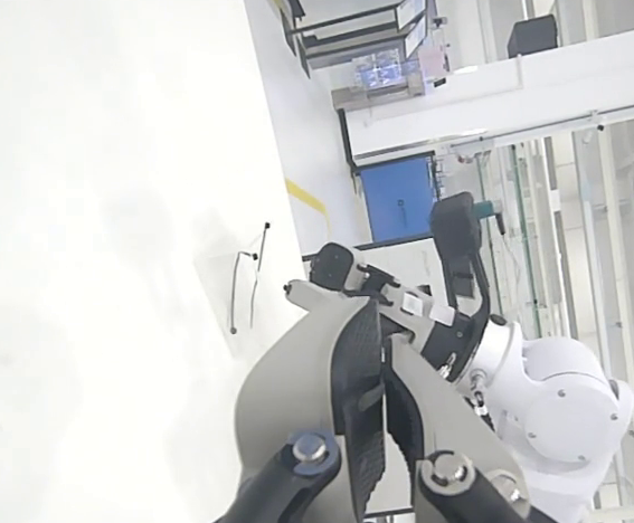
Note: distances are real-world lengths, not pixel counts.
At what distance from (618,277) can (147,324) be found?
4896mm

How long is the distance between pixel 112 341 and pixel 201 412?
9.6 cm

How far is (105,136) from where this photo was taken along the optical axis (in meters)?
0.338

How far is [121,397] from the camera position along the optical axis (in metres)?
0.283

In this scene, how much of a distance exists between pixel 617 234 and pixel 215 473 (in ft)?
15.890

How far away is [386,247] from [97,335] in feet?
3.174

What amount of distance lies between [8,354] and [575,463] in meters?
0.368

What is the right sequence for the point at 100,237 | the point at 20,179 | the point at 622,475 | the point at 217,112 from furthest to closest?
the point at 622,475
the point at 217,112
the point at 100,237
the point at 20,179

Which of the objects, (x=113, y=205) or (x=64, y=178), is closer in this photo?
(x=64, y=178)

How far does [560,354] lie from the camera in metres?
0.380

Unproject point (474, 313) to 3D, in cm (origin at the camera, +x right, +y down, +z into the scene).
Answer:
(12.2, 4.0, 38.0)

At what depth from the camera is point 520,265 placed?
4.961 meters

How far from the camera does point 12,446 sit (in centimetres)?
21.2

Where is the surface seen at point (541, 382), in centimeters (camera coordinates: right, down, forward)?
(16.9, 9.0, 35.7)

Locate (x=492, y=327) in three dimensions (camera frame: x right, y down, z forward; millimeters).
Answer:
(137, 51, 382)

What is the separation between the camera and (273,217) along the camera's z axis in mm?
624

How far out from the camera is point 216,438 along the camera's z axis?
365 mm

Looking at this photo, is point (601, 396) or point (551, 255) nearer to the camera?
point (601, 396)

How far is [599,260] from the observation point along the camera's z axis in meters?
4.497

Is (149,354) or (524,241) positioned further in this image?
(524,241)

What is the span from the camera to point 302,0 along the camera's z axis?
348.2cm

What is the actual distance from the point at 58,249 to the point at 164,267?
95 millimetres

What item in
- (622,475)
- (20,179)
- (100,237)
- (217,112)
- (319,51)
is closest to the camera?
(20,179)
